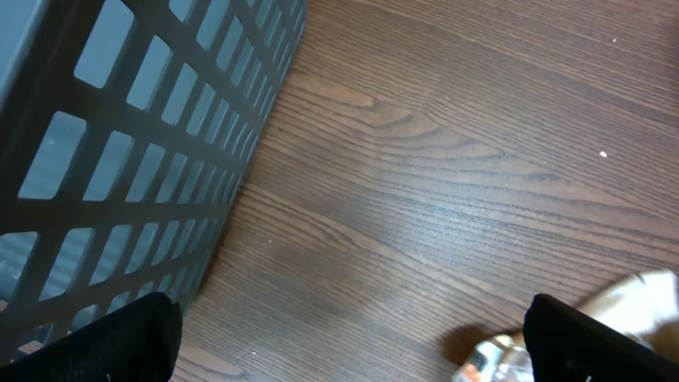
[request] Depth of the surface at (481, 242) from the viewer (centimetres)? Number only.
[reply] 32.1
[request] Tell me if the basket @ (127, 159) is beyond 6.5 centimetres from the camera. (yes/no)
[reply] Yes
[request] Give the depth of the surface at (563, 51) relative to the camera. In centimetres, please. Number only.
[reply] 33.3
[request] What's the camera's distance to the surface at (370, 76) (centimetres)? Number only.
[reply] 33.7
[request] From the camera, how far is the surface at (332, 71) (centimetres)? Number only.
[reply] 33.9
